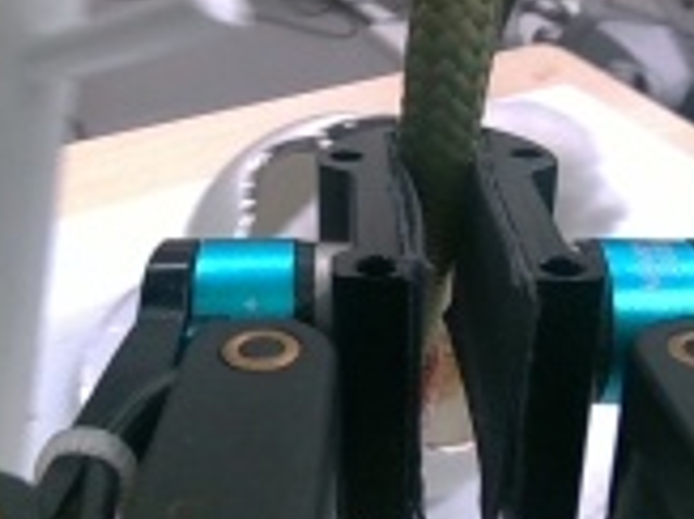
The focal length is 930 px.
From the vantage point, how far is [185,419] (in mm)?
67

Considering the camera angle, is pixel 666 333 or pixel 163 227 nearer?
pixel 666 333

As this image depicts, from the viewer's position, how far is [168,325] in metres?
0.089

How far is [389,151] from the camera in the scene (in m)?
0.119

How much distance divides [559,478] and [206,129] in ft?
1.503

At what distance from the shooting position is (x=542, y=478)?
0.089 m

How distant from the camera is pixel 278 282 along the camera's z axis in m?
0.092

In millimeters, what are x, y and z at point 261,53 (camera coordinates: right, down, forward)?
(-203, -493, 2179)

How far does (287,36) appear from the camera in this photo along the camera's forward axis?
90.25 inches

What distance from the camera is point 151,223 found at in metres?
0.437

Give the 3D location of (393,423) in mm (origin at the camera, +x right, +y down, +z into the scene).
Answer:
(4, 15, 88)

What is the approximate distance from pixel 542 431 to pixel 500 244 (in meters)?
0.019

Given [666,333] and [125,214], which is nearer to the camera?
[666,333]

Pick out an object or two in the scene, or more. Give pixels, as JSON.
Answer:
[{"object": "green braided cord", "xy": [453, 40]}]

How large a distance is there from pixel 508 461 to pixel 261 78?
6.711 ft

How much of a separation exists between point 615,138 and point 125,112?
1.296 meters

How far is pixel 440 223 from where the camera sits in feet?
0.378

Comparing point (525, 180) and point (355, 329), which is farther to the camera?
point (525, 180)
